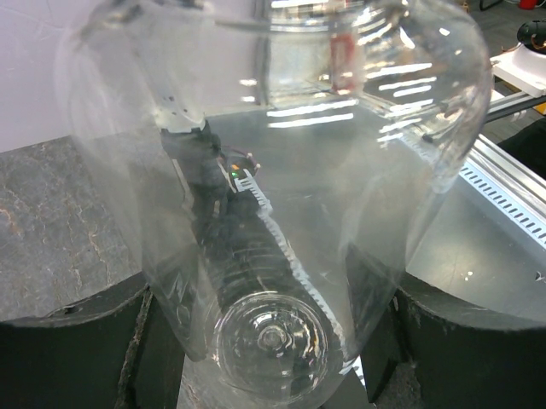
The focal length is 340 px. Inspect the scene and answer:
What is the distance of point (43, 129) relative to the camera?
717 millimetres

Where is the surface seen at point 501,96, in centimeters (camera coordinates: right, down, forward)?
(50.7, -24.9, 75.1)

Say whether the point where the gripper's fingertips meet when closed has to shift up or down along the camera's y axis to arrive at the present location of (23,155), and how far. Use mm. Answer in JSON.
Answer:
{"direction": "up", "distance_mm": 122}

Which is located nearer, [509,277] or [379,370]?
[379,370]

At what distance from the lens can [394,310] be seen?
0.287 feet

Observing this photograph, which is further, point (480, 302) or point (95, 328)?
point (480, 302)

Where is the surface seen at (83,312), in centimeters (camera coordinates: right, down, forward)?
(-4.3, 2.4, 7.4)

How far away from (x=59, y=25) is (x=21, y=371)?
30.05 inches

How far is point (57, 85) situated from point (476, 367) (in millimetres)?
831

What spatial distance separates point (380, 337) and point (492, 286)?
1.489ft

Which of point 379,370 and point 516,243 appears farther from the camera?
point 516,243

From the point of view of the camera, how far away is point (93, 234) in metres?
0.537

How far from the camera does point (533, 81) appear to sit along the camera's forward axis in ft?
2.322

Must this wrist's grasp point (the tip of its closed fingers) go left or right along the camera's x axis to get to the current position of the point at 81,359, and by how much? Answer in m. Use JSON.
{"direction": "left", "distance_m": 0.032}

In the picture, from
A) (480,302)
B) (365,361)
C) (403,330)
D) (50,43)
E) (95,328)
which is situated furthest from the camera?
(50,43)

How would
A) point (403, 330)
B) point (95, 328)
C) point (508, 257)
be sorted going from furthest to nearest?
point (508, 257)
point (403, 330)
point (95, 328)

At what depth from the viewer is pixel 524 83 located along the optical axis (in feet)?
2.340

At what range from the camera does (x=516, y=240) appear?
0.508m

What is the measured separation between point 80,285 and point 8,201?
255mm

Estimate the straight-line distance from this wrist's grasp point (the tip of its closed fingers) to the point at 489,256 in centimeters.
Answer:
46.7

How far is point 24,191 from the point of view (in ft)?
1.980

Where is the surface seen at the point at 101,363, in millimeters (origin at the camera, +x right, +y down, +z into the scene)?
(-33, 30, 63)

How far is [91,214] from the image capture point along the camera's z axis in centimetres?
56.5

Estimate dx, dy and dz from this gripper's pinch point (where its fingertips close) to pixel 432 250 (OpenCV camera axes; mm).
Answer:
(233, 49, 350)

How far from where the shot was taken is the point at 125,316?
0.073m

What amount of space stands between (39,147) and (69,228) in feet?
0.851

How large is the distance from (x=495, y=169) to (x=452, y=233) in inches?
7.68
